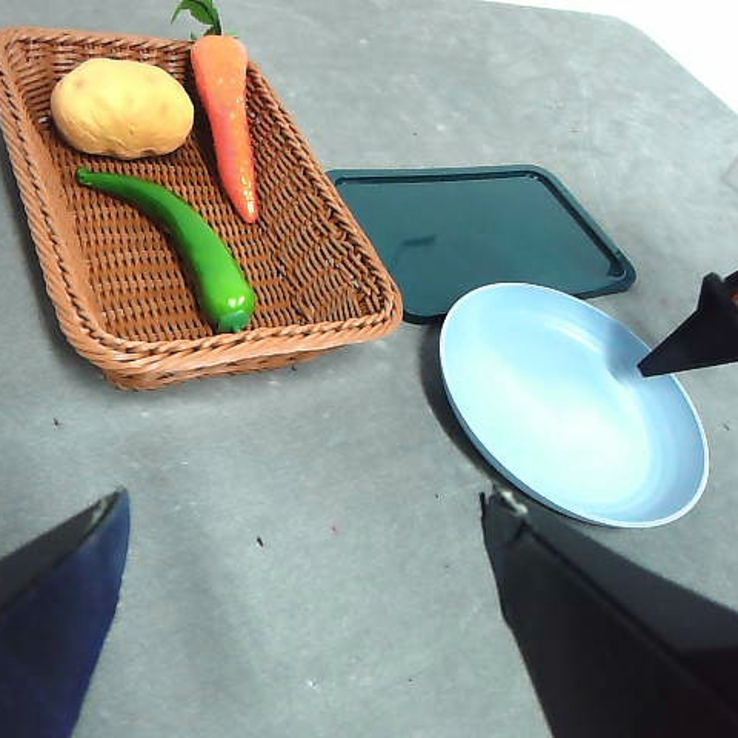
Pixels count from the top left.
Q1. Please tell me how far I should go up or down in the tool frame to center on the potato. I need it in mm. Digits only. Positive means up.
A1. 73

Q2. Determine the axial distance between the fingertips and the carrot. I need it in mm. Digits only.
A2. 407

Q3. In the camera on the hand, the carrot is how much up or down from the gripper center line (mm)? Digits only. Use signs: + is up.
A3. 73

Q4. In gripper-forward terms, how far away is the potato from the tips (mm)? Digits only.
A4. 368

Q5. lateral offset of the pepper from the end effector's fingertips. I need it in mm. Digits only. Count right as positive.
A5. -76

Q6. Quick one: fingertip distance to the wicker basket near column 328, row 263 (mm)? Digits only.
A6. 330

